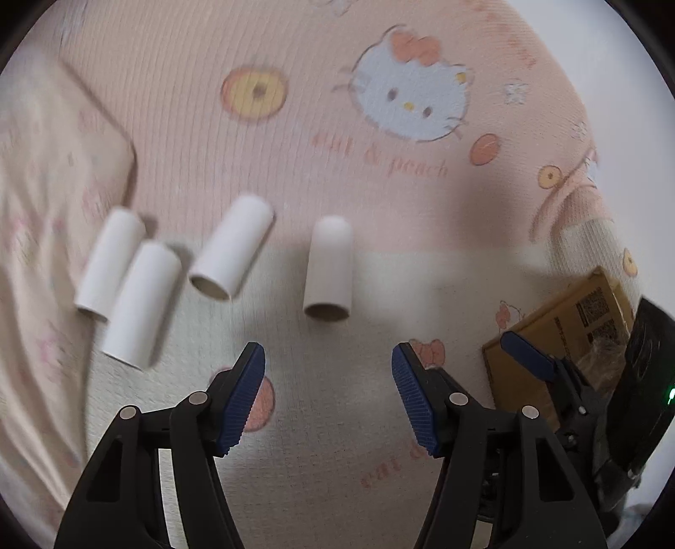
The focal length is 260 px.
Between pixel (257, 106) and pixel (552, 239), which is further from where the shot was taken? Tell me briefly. Looks like pixel (552, 239).
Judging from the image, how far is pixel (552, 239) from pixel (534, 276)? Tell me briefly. Around 9.5 cm, point to point.
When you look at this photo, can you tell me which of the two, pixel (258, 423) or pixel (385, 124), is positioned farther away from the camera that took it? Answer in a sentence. Pixel (385, 124) lies farther out.
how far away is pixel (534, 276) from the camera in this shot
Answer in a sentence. It's about 43.4 cm away.
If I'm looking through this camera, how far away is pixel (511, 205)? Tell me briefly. Depth: 41.0 cm.
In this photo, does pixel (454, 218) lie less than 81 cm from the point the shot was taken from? Yes
